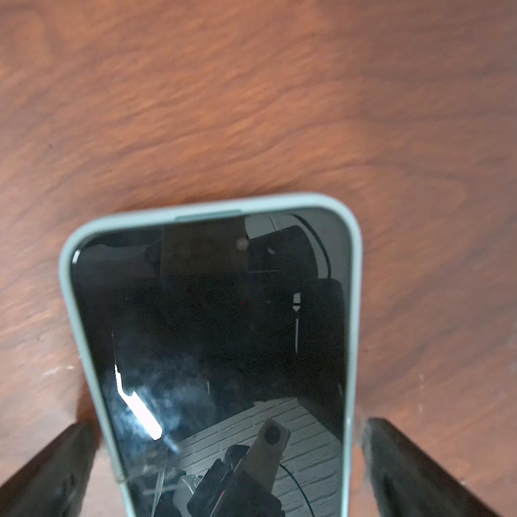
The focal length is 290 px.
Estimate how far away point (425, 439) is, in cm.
11.1
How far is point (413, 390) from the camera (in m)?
0.104
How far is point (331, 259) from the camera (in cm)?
8.0
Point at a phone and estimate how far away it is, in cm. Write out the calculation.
Location: (213, 295)
Opposite edges: (80, 355), (356, 355)
Size in pixels = 356 - 80 = 276 px
Actual size: about 8.0 cm
Depth = focal length * actual size / size in pixels = 290 * 8.0 / 276 = 8.4 cm
